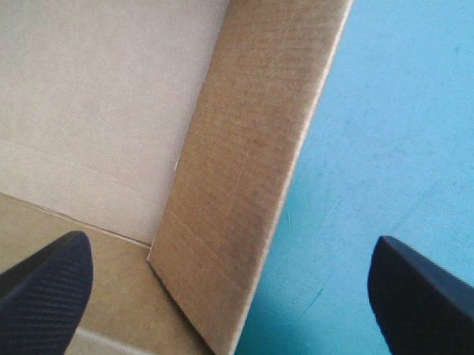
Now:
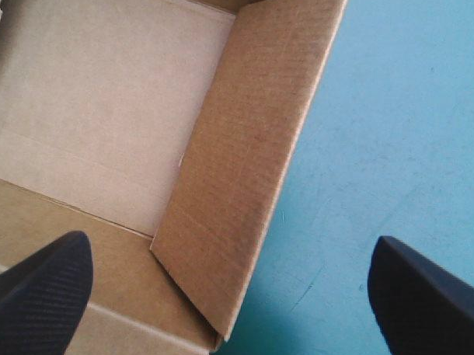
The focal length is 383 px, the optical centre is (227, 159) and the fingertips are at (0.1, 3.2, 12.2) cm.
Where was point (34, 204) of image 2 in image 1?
[20, 214]
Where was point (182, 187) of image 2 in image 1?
[179, 194]
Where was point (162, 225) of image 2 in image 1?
[158, 234]
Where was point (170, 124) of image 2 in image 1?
[163, 122]
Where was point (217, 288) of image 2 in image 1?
[216, 309]
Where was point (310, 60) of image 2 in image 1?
[317, 49]
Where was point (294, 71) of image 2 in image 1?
[297, 62]
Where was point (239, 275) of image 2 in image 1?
[240, 296]
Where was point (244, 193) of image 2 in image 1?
[243, 205]
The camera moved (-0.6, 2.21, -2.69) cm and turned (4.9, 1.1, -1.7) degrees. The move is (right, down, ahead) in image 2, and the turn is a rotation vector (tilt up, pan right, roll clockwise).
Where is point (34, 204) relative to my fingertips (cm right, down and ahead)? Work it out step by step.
Match in image 1: (20, 214)
Lens distortion: small
Without the rotation = (20, 214) rotated by (-4.9, -1.1, 1.7) degrees = (5, 242)
Disparity in y = 242 - 204 = 38 px
Pixels from centre = 242 - 159 = 83 px
Depth = (focal length * move down - pixels from centre * move ahead) / disparity = (383 * 2.21 - 83 * (-2.69)) / 38 = (846.43 - (-223.27)) / 38 = 1069.7 / 38 = 28.2 cm
Right of the camera ≈ -14.0 cm
Down from the camera ≈ 3.3 cm
Offset = (right, down, depth) - fingertips = (-14.0, 3.3, 28.2) - (0.1, 3.2, 12.2) = (-14.1, 0.1, 16.0) cm
Would the fingertips close on that exact spot? no
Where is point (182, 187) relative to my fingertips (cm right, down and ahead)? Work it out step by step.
Match in image 1: (179, 194)
Lens distortion: small
Without the rotation = (179, 194) rotated by (-4.9, -1.1, 1.7) degrees = (169, 226)
Disparity in y = 226 - 187 = 39 px
Pixels from centre = 226 - 159 = 67 px
Depth = (focal length * move down - pixels from centre * move ahead) / disparity = (383 * 2.21 - 67 * (-2.69)) / 39 = (846.43 - (-180.23)) / 39 = 1026.66 / 39 = 26.3 cm
Right of the camera = (x - centre x) * depth / focal length = (182 - 227) * 26.3 / 383 = -3.1 cm
Down from the camera = (y - centre y) * depth / focal length = (187 - 159) * 26.3 / 383 = 1.9 cm
Offset = (right, down, depth) - fingertips = (-3.1, 1.9, 26.3) - (0.1, 3.2, 12.2) = (-3.2, -1.3, 14.1) cm
Would the fingertips close on that exact spot? no
